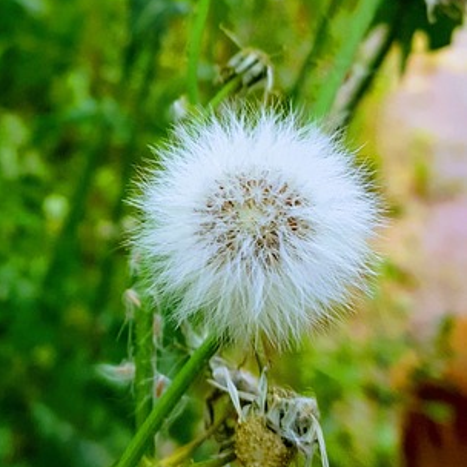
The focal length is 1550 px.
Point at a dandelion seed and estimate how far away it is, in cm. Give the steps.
Position in the image: (254, 226)
Edges: (134, 202), (367, 251)
Size in pixels = √((367 − 134)² + (251 − 202)²) = 238 px
Real size ≈ 3.1 cm
Depth = focal length × real size ÷ size in pixels = 1550 × 3.1 ÷ 238 = 20.2 cm
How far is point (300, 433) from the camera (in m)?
0.190
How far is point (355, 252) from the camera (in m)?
0.199
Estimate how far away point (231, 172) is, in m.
0.204
